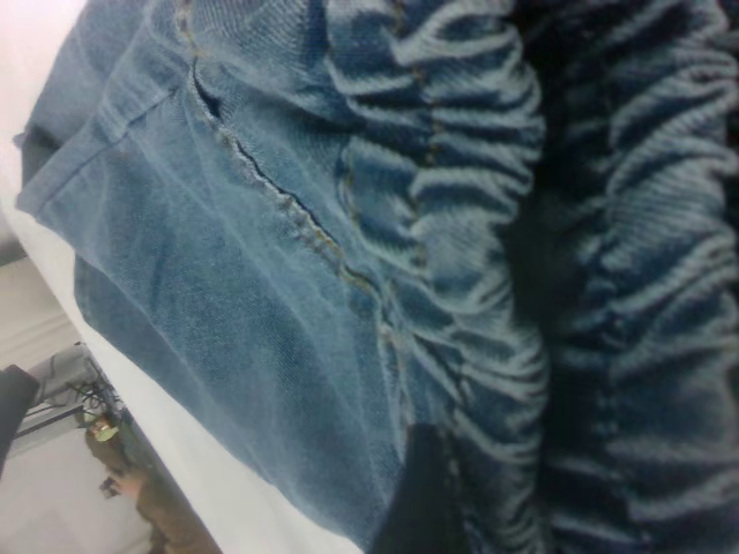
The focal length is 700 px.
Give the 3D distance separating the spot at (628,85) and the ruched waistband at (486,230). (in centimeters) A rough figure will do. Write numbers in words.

Three centimetres.

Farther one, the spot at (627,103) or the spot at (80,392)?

The spot at (80,392).

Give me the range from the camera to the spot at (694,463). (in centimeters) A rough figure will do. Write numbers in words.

Eleven centimetres.

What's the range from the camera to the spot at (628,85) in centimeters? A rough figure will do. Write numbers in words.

Eleven centimetres.

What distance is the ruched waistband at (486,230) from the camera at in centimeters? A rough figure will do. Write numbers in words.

Twelve centimetres.

